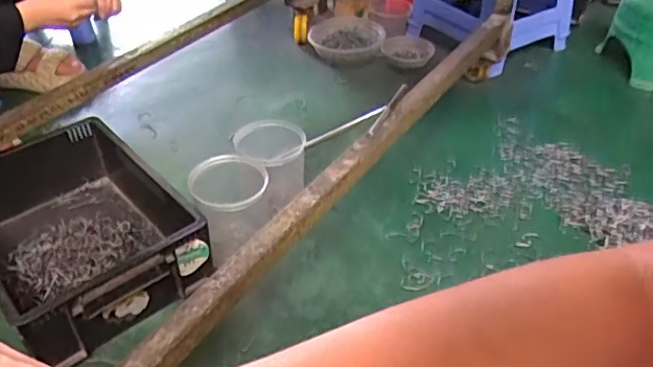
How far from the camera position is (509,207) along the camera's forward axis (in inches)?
36.69

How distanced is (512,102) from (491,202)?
1.087ft

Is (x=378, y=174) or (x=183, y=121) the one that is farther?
(x=183, y=121)

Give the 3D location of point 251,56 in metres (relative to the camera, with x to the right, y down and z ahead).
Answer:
(-0.168, -0.282, 1.300)

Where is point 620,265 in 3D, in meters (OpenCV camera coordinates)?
(0.121, 0.034, 0.244)

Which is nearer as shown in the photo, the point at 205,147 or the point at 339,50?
the point at 205,147

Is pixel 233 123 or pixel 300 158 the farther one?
pixel 233 123

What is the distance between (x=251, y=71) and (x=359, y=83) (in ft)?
0.778

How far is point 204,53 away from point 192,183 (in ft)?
1.900

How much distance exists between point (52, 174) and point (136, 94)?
12.95 inches

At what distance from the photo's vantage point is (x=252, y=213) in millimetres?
885

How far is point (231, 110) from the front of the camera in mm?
1197

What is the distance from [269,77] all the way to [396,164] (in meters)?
0.410

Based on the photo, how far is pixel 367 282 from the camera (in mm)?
816

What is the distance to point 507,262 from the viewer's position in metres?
0.847

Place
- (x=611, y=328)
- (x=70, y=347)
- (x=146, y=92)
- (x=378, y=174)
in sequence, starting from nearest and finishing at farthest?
1. (x=611, y=328)
2. (x=70, y=347)
3. (x=378, y=174)
4. (x=146, y=92)

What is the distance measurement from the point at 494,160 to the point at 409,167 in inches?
6.40

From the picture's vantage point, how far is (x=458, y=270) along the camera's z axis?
831 millimetres

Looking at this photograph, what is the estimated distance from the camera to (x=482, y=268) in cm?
82.8

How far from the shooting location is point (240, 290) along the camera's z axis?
60.5 centimetres

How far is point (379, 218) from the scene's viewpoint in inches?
35.86

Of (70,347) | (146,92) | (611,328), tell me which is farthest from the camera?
(146,92)

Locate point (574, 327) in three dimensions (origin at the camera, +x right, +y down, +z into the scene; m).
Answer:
(0.097, 0.057, 0.232)
